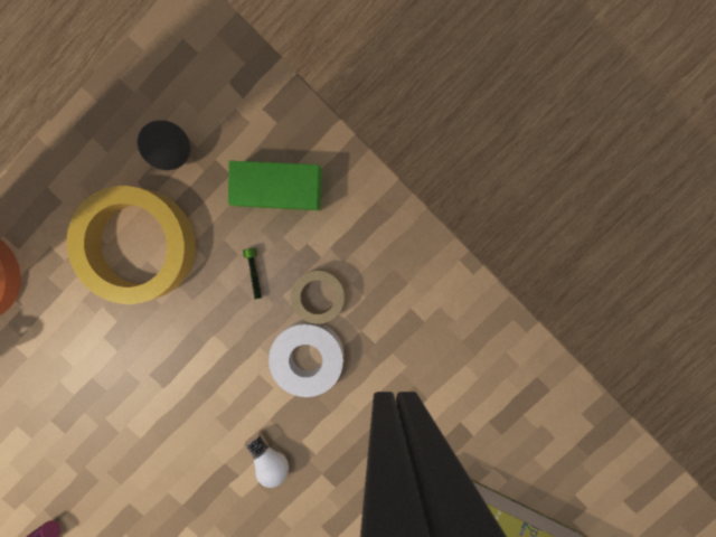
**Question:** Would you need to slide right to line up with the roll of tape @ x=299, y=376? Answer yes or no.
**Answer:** No

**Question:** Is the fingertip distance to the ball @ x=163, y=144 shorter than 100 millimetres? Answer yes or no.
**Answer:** No

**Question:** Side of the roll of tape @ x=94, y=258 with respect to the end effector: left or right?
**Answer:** Left

